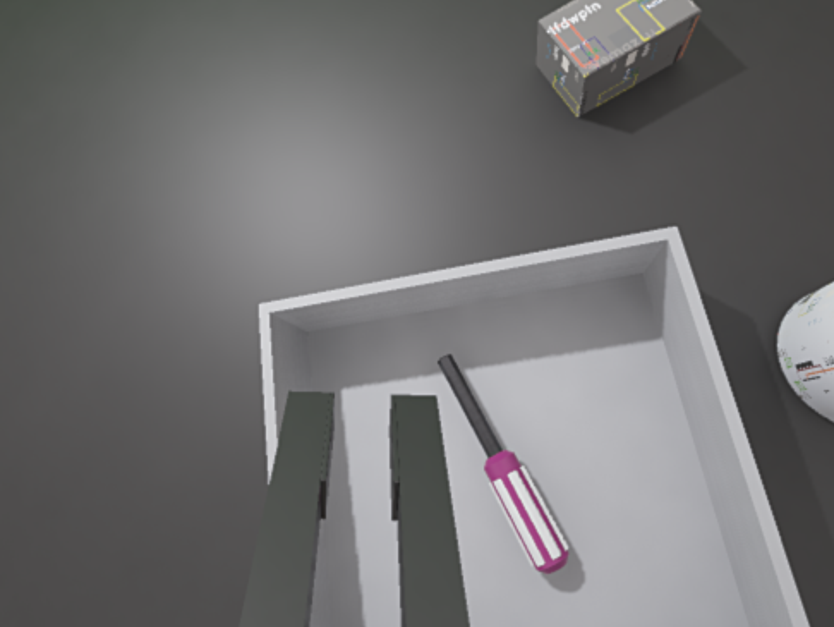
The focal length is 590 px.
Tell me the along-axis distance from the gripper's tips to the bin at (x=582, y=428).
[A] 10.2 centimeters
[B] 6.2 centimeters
A
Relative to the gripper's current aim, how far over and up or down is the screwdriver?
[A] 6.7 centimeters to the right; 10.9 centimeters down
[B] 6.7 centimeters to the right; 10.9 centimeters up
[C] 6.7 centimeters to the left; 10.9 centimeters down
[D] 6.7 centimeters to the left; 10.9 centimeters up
A
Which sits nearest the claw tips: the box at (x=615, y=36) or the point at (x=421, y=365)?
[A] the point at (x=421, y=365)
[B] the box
A
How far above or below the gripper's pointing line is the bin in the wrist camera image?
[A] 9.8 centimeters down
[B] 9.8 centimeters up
A
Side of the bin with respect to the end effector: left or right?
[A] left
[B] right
B
